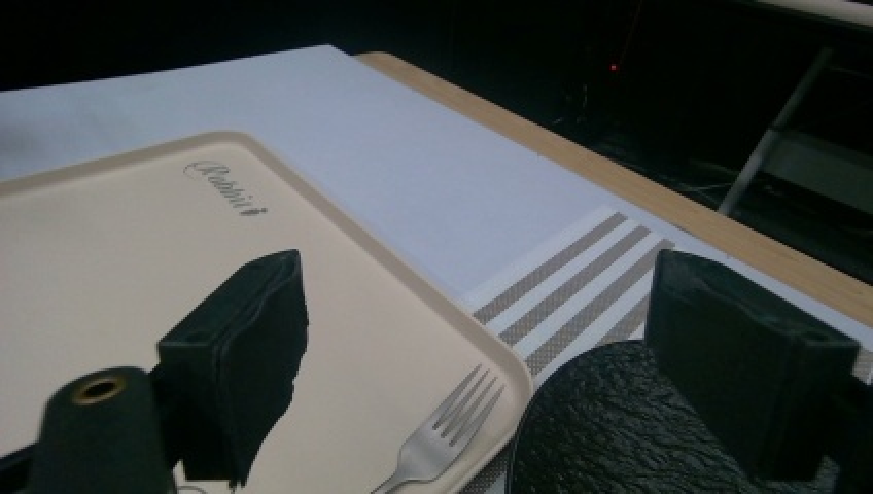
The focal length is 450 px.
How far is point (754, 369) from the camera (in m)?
0.067
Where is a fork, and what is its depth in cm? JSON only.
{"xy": [441, 437], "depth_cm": 22.5}
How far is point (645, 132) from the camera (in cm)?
177.8
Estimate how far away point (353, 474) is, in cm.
20.9
